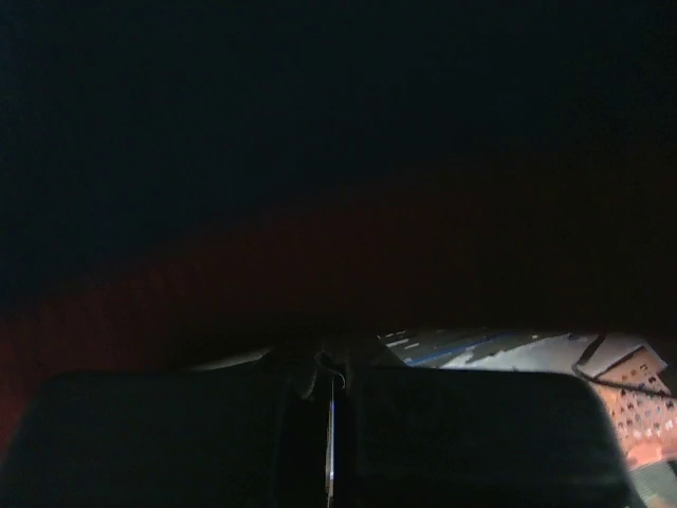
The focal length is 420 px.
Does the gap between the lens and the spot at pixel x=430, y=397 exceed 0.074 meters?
nope
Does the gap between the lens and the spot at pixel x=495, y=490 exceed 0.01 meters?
yep
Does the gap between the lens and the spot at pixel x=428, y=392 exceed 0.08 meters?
nope
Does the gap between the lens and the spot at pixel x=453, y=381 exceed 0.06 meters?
nope
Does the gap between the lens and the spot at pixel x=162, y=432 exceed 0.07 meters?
nope
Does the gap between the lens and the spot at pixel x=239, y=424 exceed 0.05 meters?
nope
